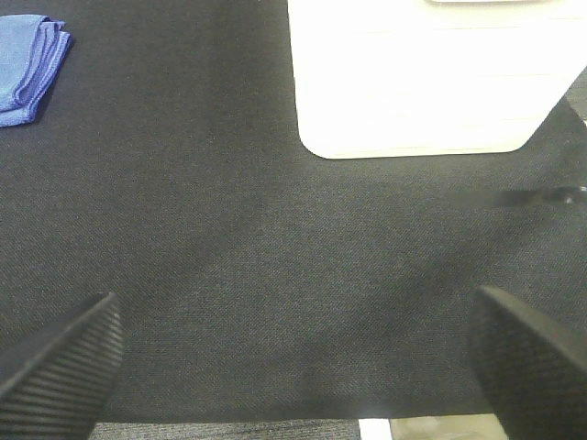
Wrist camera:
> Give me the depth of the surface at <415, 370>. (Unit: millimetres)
312
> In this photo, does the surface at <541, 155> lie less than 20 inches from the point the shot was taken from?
Yes
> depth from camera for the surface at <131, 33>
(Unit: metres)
0.513
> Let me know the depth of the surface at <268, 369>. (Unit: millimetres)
311
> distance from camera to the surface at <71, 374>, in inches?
3.5
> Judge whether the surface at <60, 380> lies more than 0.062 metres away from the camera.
Yes
